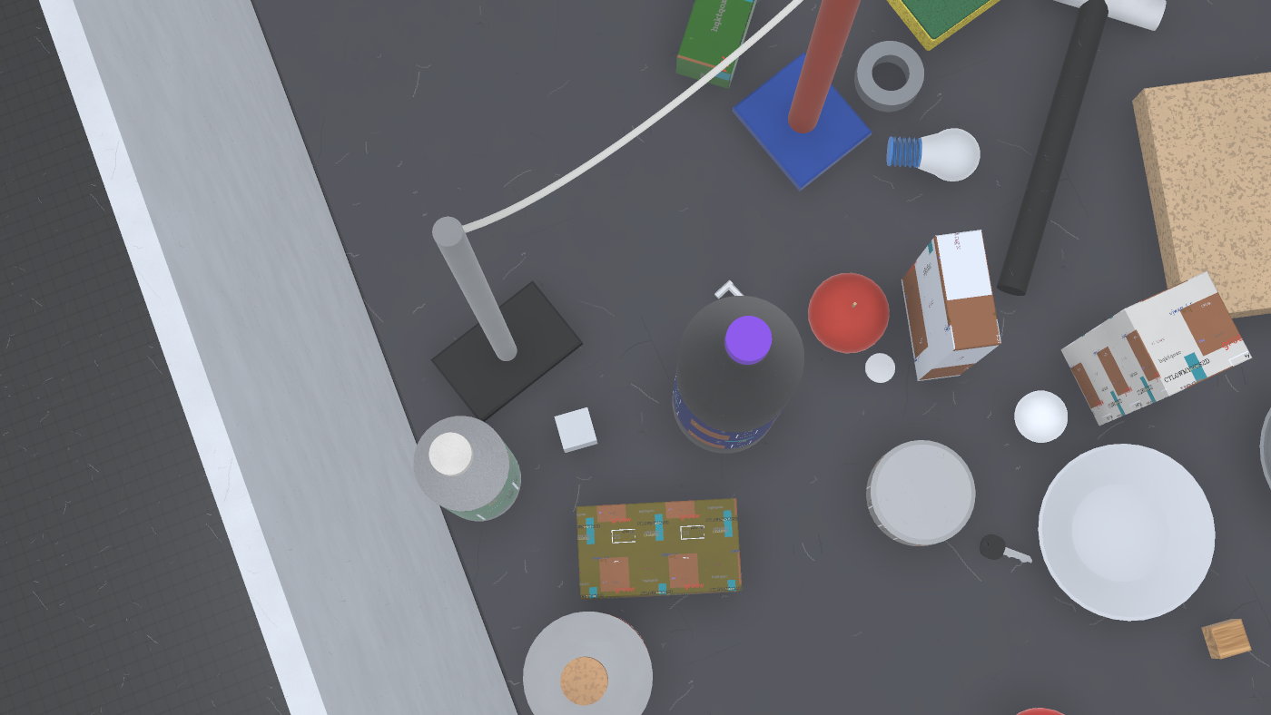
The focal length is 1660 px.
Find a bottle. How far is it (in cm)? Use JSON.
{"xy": [467, 468], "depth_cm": 117.0}
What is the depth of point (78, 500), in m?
2.194
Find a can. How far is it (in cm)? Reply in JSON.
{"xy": [921, 493], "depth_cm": 133.7}
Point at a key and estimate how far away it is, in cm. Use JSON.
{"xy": [1000, 549], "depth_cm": 136.1}
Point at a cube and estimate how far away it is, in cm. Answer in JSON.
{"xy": [576, 430], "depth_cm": 135.3}
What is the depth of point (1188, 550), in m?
1.352
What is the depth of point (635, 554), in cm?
128.9
